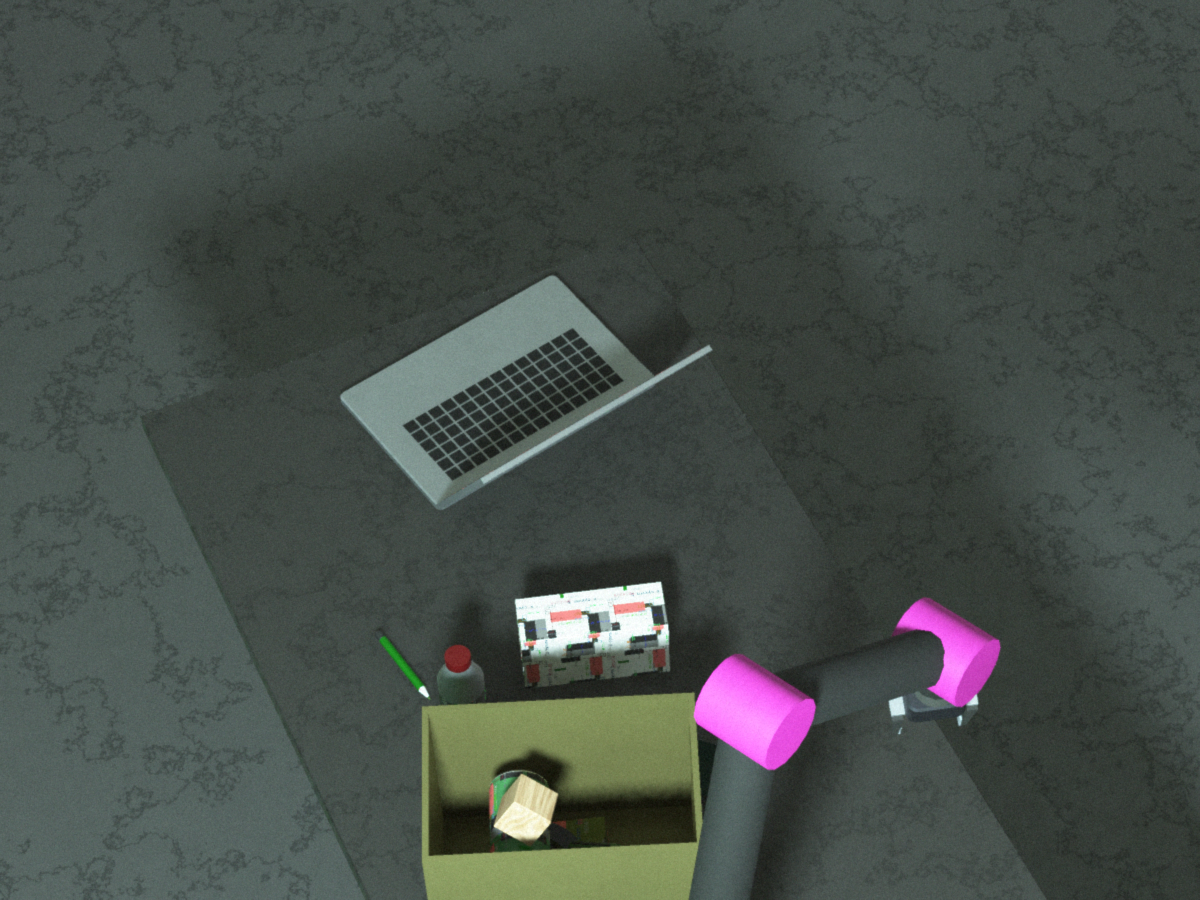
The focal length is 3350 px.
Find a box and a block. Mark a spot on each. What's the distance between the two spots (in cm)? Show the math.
Box: at (593, 635), depth ≈ 389.7 cm
Block: at (526, 810), depth ≈ 360.3 cm
Offset in the image plane ≈ 18.6 cm
Depth offset = 389.7 − 360.3 = 29.4 cm
Distance = √(offset in the image plane² + depth offset²) = √(18.6² + 29.4²) = 34.8 cm
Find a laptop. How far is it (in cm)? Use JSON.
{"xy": [499, 391], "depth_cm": 423.7}
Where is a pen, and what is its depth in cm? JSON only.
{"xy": [401, 663], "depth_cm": 398.3}
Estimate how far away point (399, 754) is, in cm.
391.4
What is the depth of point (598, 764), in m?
3.78
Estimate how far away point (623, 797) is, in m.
3.83
